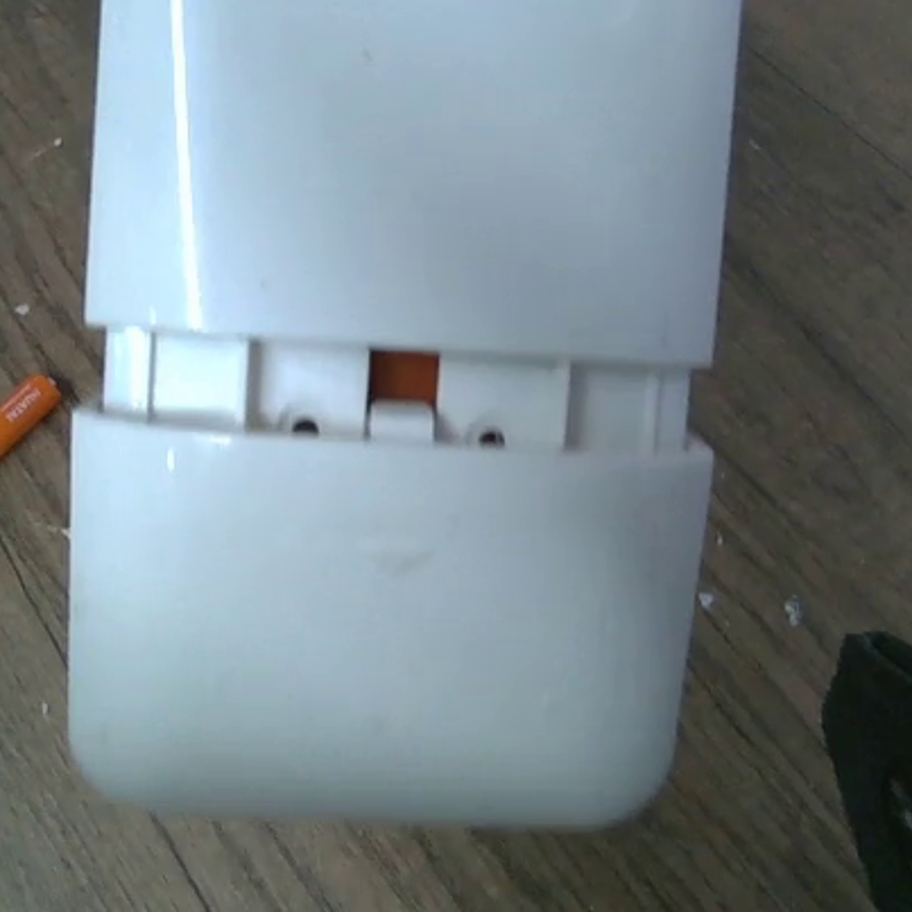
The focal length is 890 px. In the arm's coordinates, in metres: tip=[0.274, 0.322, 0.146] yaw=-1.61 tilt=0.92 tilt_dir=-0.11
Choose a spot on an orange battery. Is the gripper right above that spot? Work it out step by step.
Orange battery: pixel (32, 401)
Where the gripper would land: (433, 687)
Offset right in the image: about -0.094 m
Offset up in the image: about 0.084 m
Image right, in the arm's axes = (cos(yaw), sin(yaw)) = (cos(-1.61), sin(-1.61)) = (-0.039, -0.999)
Image up, in the arm's axes = (-sin(yaw), cos(yaw)) = (0.999, -0.039)
Move = offset right * image right + offset up * image up = -0.094 * (-0.039, -0.999) + 0.084 * (0.999, -0.039) = (0.088, 0.091) m
Goal = tip + move = (0.274, 0.322) + (0.088, 0.091) = (0.362, 0.413) m
Distance to move = sqrt(0.088^2 + 0.091^2) = 0.127 m
Lined up (within 0.02 m)? 0.127 >= 0.02, so no
